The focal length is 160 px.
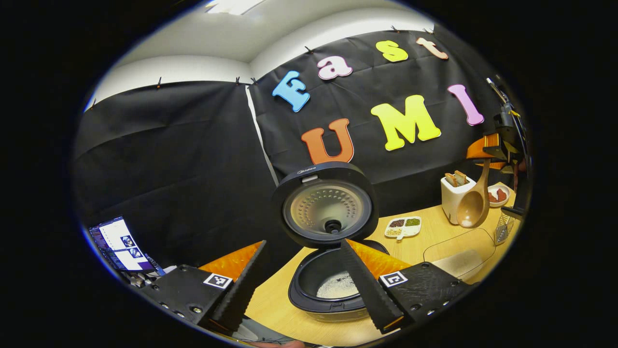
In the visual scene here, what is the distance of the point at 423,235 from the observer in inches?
15.47

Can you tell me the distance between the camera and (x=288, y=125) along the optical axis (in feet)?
3.211

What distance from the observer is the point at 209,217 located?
0.739 meters

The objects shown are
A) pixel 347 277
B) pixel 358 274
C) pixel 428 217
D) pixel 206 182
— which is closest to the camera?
pixel 358 274

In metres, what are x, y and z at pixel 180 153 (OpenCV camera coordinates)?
(-0.725, -0.141, 0.652)

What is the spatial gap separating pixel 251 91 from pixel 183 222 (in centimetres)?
118.6

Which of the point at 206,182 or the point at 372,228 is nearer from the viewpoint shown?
the point at 372,228

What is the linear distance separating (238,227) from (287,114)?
0.906 meters

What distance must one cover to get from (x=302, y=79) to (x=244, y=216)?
112.0 centimetres

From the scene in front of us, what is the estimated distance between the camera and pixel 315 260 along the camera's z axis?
32.8cm

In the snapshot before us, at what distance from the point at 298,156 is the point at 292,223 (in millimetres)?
684

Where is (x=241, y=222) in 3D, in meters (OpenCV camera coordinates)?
(-0.415, 0.337, 0.875)

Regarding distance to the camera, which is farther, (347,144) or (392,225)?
(347,144)

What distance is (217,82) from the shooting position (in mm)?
827

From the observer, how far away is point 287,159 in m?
1.009

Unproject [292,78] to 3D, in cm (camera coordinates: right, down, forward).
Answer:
(-10.6, -78.7, 90.2)

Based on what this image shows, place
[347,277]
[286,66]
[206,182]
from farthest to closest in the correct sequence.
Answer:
[286,66] → [206,182] → [347,277]

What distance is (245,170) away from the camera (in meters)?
0.959

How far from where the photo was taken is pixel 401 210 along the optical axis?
727mm

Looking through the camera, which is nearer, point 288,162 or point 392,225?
point 392,225

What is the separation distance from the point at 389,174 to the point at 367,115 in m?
0.392

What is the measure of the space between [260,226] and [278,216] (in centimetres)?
73.4

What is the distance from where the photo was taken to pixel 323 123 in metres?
0.878
